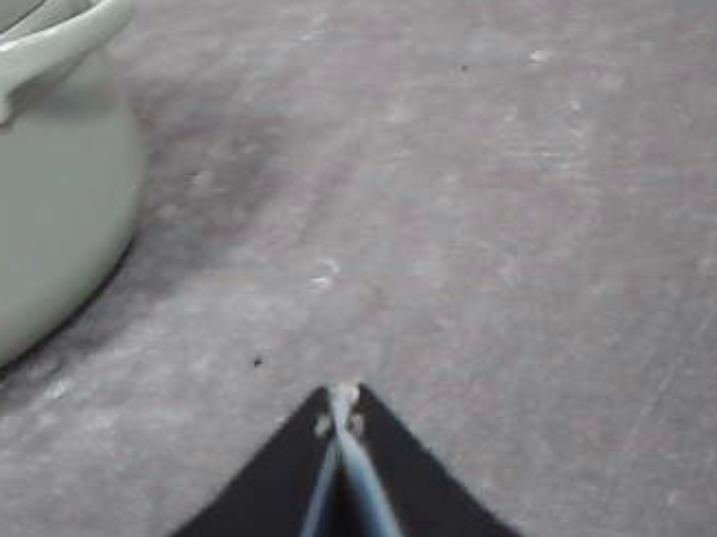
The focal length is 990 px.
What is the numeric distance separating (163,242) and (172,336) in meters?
0.070

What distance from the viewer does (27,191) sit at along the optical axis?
0.332m

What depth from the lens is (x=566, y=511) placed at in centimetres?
27.3

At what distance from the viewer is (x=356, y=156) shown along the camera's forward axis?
1.509ft

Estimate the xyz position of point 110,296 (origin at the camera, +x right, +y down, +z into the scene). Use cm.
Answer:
(-10.0, 1.1, 39.9)

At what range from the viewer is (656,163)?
16.07 inches

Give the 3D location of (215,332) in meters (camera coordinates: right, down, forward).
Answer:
(-0.053, 0.024, 0.368)

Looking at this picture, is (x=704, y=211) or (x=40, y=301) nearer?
(x=40, y=301)

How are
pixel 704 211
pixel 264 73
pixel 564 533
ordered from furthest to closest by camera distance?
pixel 264 73, pixel 704 211, pixel 564 533

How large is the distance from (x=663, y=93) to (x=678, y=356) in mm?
184

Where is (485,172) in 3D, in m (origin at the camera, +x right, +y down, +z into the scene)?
(0.055, -0.042, 0.427)

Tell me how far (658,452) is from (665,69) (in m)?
0.251

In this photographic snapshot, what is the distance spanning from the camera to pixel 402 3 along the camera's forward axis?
61.7 centimetres

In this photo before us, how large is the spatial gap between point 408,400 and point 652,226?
0.122m

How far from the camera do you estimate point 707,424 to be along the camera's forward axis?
289mm

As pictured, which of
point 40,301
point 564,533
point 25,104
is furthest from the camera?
point 40,301

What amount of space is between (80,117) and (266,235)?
0.327 ft

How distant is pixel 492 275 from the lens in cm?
36.6

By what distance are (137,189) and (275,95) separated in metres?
0.159

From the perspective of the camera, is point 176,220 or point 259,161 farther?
point 259,161

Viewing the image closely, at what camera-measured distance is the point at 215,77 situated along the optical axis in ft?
1.874

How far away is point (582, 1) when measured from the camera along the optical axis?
564 millimetres

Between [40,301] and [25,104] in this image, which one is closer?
[25,104]
